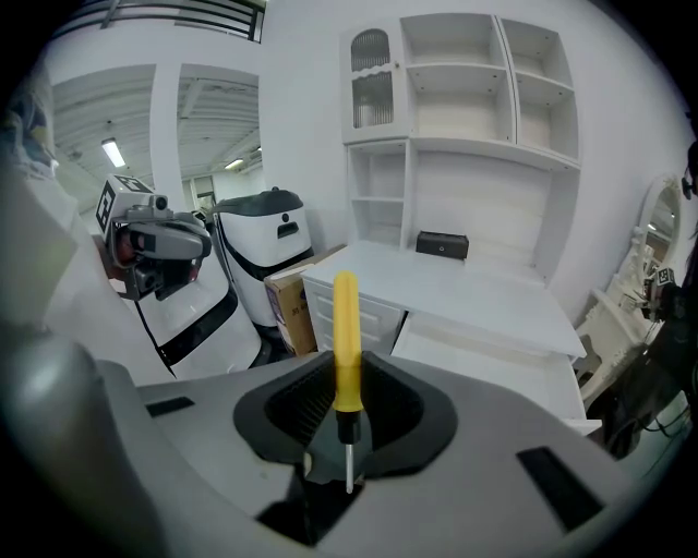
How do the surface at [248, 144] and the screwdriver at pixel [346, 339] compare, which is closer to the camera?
That's the screwdriver at pixel [346, 339].
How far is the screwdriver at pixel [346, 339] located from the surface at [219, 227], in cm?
Approximately 108 cm.
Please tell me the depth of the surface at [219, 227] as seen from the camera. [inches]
The depth is 31 in.
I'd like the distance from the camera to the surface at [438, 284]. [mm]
Depth: 504 mm.
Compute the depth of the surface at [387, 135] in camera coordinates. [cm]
The depth is 51 cm.
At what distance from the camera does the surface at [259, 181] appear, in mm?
I'd say 3943 mm.
